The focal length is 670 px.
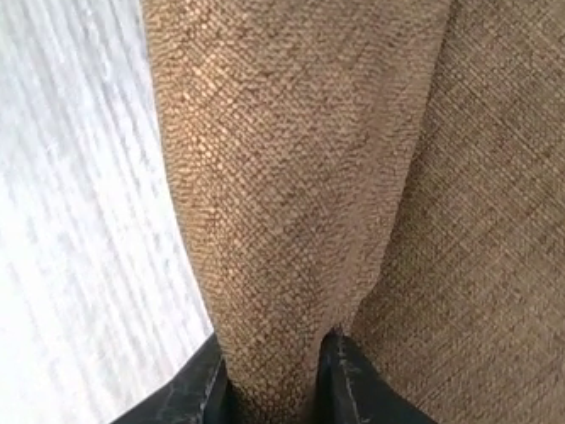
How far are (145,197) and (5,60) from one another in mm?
45

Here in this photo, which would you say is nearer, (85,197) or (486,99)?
(486,99)

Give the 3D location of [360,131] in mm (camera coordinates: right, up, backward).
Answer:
(13, 14, -115)

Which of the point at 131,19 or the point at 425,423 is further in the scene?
the point at 131,19

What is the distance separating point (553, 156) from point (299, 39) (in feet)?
0.19

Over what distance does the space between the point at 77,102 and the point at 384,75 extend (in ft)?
0.25

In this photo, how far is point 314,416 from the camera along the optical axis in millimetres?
119

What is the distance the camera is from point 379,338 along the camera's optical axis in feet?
0.46

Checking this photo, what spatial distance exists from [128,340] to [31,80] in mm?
66

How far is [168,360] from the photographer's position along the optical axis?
163 millimetres

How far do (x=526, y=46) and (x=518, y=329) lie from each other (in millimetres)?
57

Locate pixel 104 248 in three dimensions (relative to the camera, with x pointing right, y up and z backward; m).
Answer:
(-0.043, -0.009, -0.161)

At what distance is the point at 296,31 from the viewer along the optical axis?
106 millimetres

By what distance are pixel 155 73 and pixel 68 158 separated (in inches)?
2.27

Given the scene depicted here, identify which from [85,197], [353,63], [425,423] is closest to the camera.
[425,423]

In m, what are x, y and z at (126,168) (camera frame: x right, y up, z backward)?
(-0.036, 0.010, -0.156)

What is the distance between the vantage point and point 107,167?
157 millimetres

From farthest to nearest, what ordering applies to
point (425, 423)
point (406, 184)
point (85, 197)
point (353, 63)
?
1. point (85, 197)
2. point (406, 184)
3. point (353, 63)
4. point (425, 423)

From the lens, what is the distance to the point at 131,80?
152 millimetres

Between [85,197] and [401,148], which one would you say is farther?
[85,197]

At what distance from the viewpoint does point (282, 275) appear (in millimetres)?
111

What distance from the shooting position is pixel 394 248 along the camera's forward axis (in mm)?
138

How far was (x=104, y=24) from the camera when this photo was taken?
0.15m
